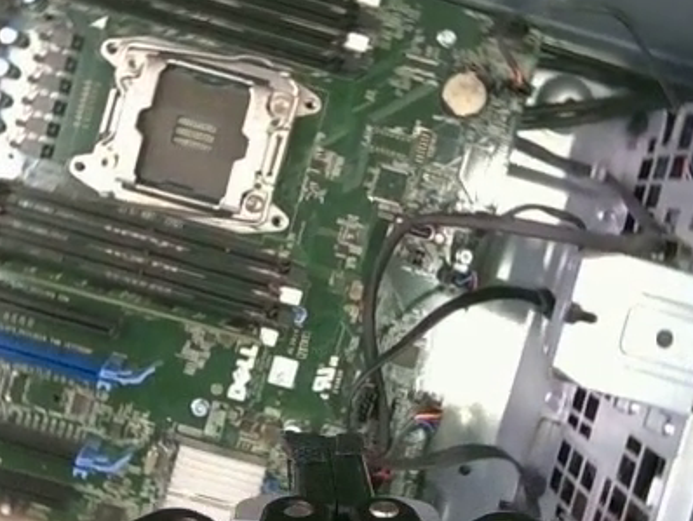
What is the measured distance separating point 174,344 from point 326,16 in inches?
6.51

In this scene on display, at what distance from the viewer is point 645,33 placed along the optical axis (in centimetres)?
29.5

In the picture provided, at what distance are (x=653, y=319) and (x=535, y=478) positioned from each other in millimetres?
134

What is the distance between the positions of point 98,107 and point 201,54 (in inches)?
2.10

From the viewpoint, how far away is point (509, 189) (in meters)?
0.34

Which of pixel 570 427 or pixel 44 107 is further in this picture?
pixel 570 427

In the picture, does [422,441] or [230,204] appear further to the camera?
[422,441]

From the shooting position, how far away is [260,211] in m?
0.31

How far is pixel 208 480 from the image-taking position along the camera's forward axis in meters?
0.32

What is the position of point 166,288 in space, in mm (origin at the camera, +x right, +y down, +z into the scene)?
(-83, 13, 311)

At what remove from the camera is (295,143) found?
312 mm

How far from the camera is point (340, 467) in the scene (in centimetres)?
13.6

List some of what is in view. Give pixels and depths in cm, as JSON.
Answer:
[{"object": "motherboard", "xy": [380, 154], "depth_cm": 31.7}, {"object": "CPU socket", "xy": [194, 136], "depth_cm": 30.5}]

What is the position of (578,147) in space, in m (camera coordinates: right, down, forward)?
(0.114, -0.056, 0.345)

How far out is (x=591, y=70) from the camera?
0.34 m

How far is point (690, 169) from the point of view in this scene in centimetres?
29.4

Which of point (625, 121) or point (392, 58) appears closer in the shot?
point (392, 58)

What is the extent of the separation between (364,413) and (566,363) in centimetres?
10.5
